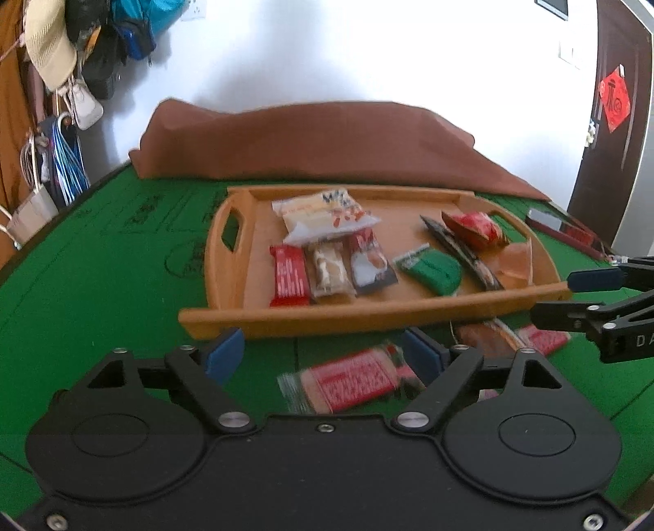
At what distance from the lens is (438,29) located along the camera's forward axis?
756mm

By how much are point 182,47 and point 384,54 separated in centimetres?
66.0

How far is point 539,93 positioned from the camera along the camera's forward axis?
873 mm

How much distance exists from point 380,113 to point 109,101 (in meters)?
0.946

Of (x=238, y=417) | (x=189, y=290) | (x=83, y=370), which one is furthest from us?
(x=189, y=290)

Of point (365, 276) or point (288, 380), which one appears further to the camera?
point (365, 276)

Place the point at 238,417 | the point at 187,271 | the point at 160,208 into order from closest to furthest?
the point at 238,417, the point at 187,271, the point at 160,208

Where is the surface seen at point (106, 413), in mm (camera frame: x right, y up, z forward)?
(-52, -37, 52)

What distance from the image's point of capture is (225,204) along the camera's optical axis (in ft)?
1.038

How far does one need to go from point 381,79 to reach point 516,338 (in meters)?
0.917

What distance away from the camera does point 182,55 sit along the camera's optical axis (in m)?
0.747

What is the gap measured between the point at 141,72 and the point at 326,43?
0.630m

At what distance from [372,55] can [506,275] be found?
0.855 metres

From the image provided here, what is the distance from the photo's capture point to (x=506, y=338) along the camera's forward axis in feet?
0.676

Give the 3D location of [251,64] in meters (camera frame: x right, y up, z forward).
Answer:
(-0.230, 0.610, 0.802)

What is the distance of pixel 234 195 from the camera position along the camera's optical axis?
0.351 m

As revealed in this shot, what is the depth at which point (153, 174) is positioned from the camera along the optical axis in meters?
0.506

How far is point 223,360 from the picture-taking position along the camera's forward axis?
0.365 feet

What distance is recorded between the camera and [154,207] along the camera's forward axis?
1.343 ft

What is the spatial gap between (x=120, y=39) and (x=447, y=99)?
3.379ft

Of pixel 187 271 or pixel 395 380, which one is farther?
pixel 187 271

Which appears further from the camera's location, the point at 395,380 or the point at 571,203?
the point at 571,203

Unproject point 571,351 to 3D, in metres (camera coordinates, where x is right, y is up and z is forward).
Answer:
(0.230, -0.087, 0.205)
